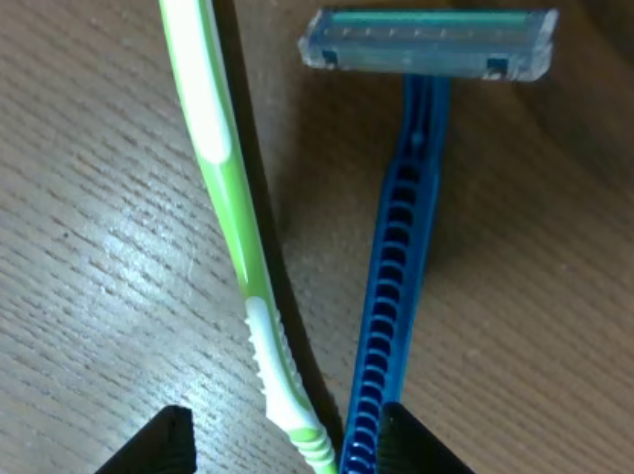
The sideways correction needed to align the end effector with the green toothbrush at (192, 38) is 1.4 cm to the left.
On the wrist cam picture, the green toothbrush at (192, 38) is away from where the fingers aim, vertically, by 6.8 cm up.
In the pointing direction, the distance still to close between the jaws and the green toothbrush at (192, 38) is 3.0 cm.
